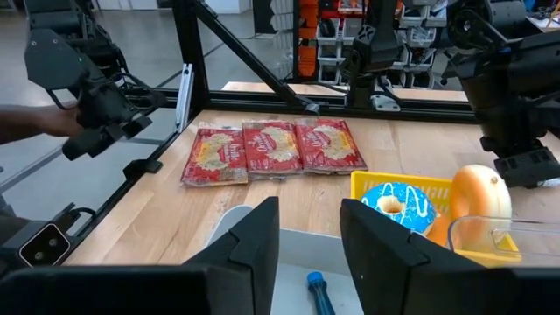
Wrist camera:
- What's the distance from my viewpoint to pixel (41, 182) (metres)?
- Around 1.705 metres
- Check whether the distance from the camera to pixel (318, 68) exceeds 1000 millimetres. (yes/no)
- Yes
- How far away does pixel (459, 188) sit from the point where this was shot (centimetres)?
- Around 30.2 centimetres
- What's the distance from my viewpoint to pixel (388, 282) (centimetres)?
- Around 6.7 centimetres
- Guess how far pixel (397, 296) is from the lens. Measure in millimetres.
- Around 63 millimetres
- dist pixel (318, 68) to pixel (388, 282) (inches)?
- Around 87.6 inches
